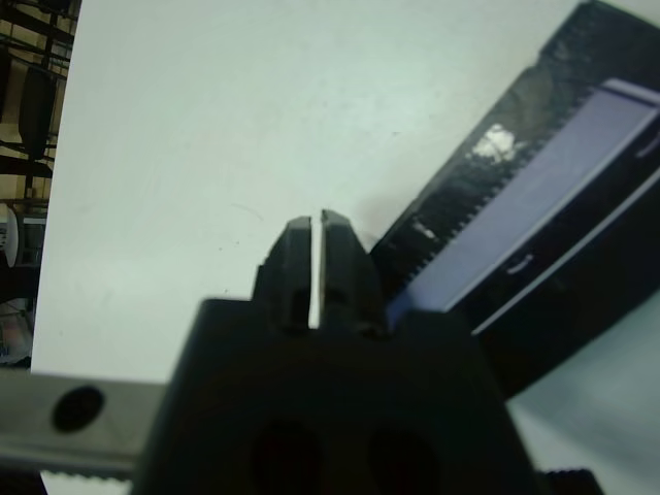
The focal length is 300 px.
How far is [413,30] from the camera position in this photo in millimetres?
123

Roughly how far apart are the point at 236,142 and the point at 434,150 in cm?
11.4

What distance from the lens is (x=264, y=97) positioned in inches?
6.59

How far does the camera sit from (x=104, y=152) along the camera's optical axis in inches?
10.91

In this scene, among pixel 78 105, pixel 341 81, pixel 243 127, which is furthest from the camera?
pixel 78 105

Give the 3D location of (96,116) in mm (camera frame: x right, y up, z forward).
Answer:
(-206, 126, 285)

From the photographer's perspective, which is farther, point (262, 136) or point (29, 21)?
point (29, 21)

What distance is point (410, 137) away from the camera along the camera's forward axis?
12.6 cm

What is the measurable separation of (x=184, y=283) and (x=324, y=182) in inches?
5.20

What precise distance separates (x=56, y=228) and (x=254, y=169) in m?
0.325

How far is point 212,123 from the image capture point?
19.2 centimetres

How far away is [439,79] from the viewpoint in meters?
0.119

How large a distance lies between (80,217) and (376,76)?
0.326 m

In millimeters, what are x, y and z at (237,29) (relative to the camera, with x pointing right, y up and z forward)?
(-45, 129, 177)

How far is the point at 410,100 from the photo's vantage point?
0.410 ft

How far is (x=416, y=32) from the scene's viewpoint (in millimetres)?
122

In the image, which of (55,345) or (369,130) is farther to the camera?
(55,345)

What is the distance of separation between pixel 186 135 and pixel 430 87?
0.526ft

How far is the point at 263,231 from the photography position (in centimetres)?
17.2

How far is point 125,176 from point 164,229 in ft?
0.242

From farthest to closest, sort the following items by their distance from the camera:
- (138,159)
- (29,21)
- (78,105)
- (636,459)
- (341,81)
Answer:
(29,21)
(78,105)
(138,159)
(341,81)
(636,459)

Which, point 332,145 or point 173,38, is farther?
point 173,38

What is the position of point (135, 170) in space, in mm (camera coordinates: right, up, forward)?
(-146, 64, 248)
